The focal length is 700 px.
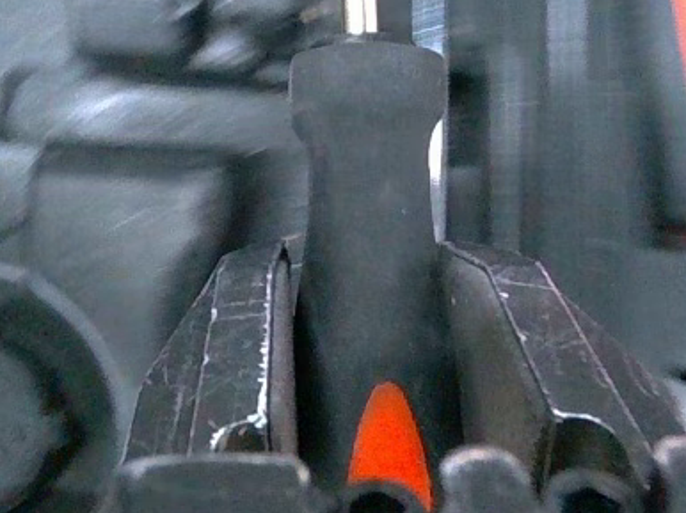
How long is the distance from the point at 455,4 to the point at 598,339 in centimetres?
7.4

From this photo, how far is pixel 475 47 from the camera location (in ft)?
0.398

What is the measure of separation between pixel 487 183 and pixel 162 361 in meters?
0.070

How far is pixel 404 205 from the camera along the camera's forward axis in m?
0.093

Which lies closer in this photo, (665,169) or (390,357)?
(390,357)

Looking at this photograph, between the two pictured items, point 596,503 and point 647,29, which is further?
point 647,29

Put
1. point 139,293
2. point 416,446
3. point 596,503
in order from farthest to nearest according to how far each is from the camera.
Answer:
point 139,293, point 416,446, point 596,503

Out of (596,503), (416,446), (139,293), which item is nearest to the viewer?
(596,503)

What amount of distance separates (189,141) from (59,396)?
0.049 metres

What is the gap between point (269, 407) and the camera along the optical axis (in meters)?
0.061

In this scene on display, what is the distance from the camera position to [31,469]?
105 millimetres

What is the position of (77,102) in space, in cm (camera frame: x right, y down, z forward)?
(-4.8, -2.8, 12.5)

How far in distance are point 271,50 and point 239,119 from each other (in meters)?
0.014

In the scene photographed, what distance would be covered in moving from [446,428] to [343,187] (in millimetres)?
33

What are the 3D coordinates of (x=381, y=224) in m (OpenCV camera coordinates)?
(0.005, -0.004, 0.092)

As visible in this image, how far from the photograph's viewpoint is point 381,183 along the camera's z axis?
0.304ft

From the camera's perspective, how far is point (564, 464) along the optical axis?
0.200ft

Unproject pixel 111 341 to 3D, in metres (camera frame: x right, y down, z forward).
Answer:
(-0.035, 0.013, 0.105)

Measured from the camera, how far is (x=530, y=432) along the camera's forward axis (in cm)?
6.3

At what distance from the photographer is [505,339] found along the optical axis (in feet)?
0.231

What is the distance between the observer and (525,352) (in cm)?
6.7

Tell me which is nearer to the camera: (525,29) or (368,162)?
(368,162)
